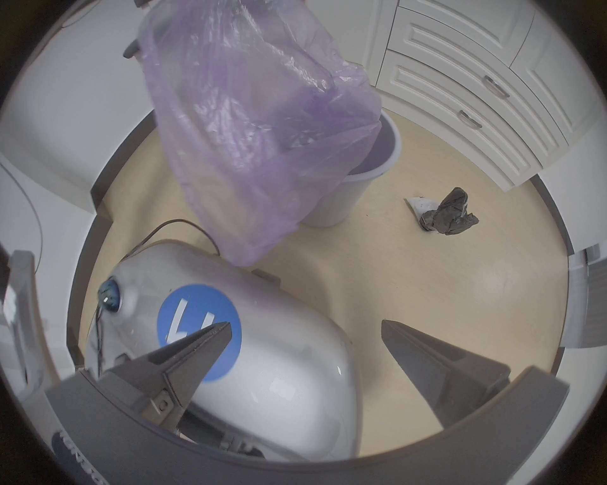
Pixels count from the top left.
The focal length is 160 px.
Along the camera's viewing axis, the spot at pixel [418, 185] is 456 mm out.
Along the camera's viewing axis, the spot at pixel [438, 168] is 476 mm out.
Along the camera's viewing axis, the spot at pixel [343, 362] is 141 mm out.
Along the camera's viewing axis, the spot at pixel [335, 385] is 125 mm out.
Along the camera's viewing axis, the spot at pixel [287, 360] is 128 mm out.
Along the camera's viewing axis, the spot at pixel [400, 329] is 74 mm out.
